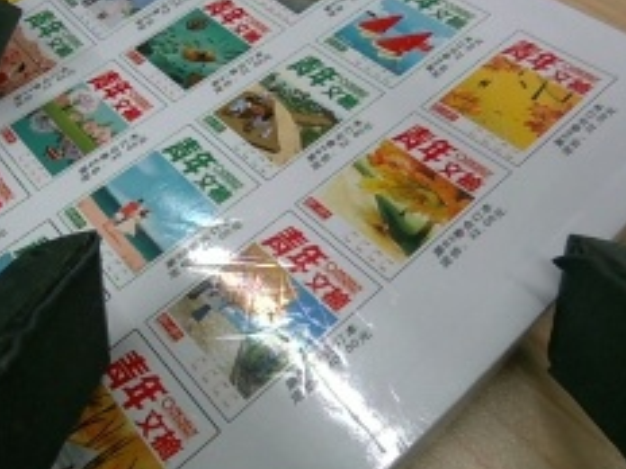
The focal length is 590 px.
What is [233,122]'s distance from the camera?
0.13 m

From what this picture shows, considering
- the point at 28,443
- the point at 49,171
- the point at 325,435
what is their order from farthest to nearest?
the point at 49,171 → the point at 325,435 → the point at 28,443

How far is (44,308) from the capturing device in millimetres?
68

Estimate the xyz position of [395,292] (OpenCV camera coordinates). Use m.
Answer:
(0.014, 0.010, 0.103)

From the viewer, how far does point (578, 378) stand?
0.279ft

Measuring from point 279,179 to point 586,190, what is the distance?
5.9 centimetres

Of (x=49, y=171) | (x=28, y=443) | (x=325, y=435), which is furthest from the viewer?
(x=49, y=171)

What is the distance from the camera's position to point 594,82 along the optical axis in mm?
127

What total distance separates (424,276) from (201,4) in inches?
3.85

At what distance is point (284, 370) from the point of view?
9.7cm

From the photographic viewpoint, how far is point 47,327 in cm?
6.8

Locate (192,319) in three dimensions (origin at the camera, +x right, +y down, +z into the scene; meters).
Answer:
(-0.021, 0.015, 0.103)

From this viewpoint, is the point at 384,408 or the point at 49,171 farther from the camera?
the point at 49,171

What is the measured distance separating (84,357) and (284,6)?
0.11m

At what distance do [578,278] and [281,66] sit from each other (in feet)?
0.28

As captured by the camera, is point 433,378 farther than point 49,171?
No

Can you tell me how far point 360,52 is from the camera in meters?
0.14

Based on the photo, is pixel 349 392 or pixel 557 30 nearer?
pixel 349 392

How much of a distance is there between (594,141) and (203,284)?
81 mm

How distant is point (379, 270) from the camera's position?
4.16 inches

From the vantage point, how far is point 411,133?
12.3 centimetres

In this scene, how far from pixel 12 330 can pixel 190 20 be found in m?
0.11

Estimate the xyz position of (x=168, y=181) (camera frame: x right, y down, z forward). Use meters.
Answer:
(-0.030, -0.011, 0.121)
